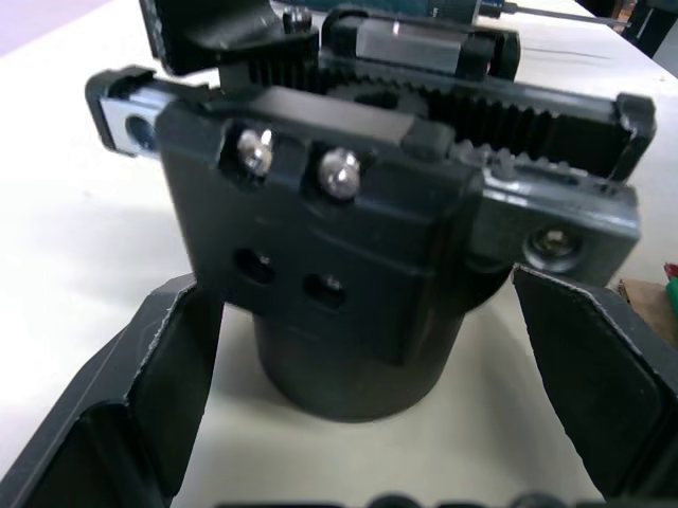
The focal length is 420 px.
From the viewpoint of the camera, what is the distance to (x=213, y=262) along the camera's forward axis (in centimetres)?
5.6

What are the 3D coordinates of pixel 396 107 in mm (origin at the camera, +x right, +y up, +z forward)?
(8, 21, 60)

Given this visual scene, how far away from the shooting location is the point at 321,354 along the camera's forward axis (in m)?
0.07

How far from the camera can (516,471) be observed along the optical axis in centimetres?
8.2

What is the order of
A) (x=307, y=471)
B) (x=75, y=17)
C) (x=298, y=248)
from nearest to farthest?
(x=298, y=248) < (x=307, y=471) < (x=75, y=17)

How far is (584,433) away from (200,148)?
0.07 metres

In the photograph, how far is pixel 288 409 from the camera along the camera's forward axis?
0.295 feet

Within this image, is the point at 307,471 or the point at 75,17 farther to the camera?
the point at 75,17

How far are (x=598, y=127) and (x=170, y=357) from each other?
0.232 ft

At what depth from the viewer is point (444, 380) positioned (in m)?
0.10

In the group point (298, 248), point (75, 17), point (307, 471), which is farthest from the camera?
point (75, 17)

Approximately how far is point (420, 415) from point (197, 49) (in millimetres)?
81

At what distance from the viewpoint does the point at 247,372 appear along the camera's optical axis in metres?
0.10

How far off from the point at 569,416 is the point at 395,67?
0.225 feet

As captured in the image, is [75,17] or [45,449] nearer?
[45,449]

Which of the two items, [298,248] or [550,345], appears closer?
[298,248]

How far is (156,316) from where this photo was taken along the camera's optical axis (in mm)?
67

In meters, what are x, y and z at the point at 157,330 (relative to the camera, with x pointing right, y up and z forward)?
(-0.028, -0.012, 0.065)

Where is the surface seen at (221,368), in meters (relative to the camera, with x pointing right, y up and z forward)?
(-0.027, -0.027, 0.096)

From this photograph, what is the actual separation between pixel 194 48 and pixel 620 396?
82 mm

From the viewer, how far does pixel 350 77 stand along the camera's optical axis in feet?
0.22

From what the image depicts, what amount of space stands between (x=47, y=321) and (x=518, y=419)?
11.3cm

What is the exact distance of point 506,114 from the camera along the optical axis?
0.194 ft
